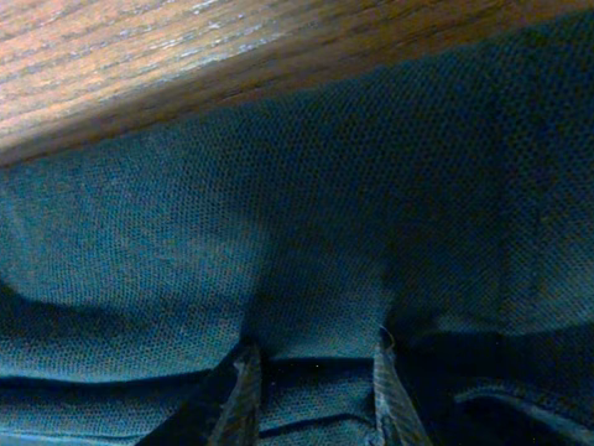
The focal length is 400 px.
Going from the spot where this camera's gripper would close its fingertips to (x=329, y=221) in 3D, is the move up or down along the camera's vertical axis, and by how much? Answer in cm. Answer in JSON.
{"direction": "up", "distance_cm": 3.5}

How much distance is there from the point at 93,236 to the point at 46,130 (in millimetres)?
31

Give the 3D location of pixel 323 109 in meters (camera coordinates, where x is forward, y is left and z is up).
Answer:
(0.071, -0.005, 0.020)

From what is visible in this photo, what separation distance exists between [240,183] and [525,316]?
0.07m

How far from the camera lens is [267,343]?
0.10 m

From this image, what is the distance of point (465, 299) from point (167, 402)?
0.262 feet

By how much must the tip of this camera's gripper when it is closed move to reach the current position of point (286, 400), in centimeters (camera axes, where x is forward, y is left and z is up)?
(0.7, 0.7, -1.0)

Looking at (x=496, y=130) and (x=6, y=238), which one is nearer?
(x=496, y=130)

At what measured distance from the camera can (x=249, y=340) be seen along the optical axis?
0.10 metres

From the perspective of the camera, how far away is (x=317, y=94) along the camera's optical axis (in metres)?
0.07

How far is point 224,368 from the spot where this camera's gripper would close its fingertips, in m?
0.03

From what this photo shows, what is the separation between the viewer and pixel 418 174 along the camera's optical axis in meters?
0.07

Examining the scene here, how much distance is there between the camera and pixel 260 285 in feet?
0.29

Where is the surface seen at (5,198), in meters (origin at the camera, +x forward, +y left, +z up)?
(0.096, 0.068, 0.006)

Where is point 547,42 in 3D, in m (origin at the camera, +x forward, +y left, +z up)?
(0.060, -0.039, 0.028)

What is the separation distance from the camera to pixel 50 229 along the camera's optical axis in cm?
9.5

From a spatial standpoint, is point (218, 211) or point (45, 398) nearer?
point (218, 211)

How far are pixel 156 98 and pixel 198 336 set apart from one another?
0.06 m

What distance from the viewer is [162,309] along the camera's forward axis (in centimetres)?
9.7

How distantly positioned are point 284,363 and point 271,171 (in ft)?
0.17

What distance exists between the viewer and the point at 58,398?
11.6 cm

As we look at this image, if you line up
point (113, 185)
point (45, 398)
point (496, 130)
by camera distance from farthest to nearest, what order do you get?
point (45, 398) > point (113, 185) > point (496, 130)

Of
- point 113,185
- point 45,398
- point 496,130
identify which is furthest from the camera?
point 45,398

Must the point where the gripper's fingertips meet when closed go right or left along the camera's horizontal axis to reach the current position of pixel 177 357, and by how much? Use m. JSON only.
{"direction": "left", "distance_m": 0.034}

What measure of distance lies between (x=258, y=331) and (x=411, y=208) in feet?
0.15

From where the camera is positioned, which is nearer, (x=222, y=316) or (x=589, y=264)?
(x=589, y=264)

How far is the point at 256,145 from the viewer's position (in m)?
0.08
